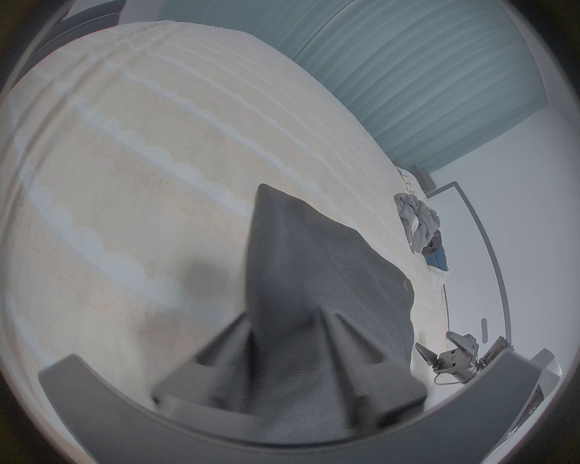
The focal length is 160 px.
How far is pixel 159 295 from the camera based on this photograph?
0.066 m

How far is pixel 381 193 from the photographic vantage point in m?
0.398

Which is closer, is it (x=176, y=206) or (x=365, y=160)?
(x=176, y=206)

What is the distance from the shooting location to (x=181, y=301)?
72 mm

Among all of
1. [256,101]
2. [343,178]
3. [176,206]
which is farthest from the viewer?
[343,178]

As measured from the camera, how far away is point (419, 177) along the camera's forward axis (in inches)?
49.81

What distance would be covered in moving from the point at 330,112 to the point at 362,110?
103.6 centimetres

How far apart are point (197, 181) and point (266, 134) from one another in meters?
0.114

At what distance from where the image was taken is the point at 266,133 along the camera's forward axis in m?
0.173

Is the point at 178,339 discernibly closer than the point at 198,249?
Yes

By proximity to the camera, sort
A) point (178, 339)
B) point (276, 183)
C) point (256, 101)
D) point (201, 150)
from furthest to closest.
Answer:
1. point (256, 101)
2. point (276, 183)
3. point (201, 150)
4. point (178, 339)

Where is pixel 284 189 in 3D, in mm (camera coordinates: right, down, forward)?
(-4, -43, 155)

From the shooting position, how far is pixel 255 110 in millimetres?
178

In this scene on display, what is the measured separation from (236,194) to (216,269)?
2.35 inches

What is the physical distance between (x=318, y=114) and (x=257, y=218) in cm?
38.0

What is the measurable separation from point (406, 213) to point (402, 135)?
125.2 centimetres

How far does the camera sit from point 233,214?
0.112 m

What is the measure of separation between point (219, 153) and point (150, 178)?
6.2 cm

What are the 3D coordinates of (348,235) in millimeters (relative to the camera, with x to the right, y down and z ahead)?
(73, 4, 186)

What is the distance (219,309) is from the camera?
8.3 cm

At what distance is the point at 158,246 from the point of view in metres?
0.074

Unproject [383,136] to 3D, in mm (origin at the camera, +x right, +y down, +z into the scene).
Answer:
(883, -897, 1182)

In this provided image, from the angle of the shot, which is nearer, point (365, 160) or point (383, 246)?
point (383, 246)
